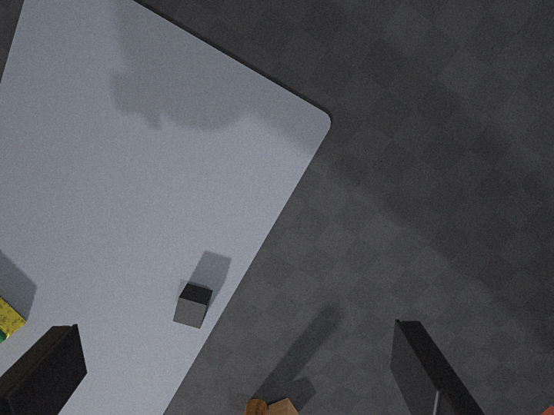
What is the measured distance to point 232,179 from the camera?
27.8cm

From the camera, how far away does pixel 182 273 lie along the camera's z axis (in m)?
0.304

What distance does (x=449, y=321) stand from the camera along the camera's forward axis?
30.9cm

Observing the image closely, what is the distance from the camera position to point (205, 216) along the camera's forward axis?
288mm

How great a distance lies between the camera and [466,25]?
0.242m

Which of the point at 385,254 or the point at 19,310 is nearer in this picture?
the point at 385,254

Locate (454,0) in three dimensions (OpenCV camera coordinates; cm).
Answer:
(12.7, -14.8, 23.8)

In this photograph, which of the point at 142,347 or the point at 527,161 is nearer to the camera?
the point at 527,161

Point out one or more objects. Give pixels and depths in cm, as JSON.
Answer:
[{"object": "block", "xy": [192, 306], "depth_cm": 28.5}]

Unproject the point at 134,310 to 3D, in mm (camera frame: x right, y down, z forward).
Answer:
(-136, 99, 317)

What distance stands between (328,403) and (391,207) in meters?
0.214

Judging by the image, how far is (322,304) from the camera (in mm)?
310

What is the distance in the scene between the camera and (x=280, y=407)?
13.12 inches

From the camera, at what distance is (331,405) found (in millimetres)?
341

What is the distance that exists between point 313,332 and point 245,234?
117 millimetres

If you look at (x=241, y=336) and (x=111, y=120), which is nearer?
(x=111, y=120)

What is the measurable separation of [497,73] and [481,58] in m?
0.017

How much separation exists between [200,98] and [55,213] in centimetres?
16.6
